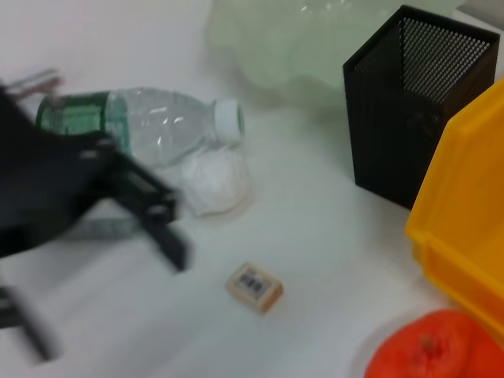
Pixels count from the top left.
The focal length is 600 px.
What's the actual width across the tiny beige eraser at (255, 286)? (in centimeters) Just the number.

3.7

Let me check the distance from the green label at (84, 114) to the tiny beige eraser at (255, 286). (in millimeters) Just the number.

189

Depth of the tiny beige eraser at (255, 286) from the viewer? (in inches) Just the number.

15.9

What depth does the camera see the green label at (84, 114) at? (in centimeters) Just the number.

45.5

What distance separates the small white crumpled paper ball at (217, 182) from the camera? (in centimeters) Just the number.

43.0

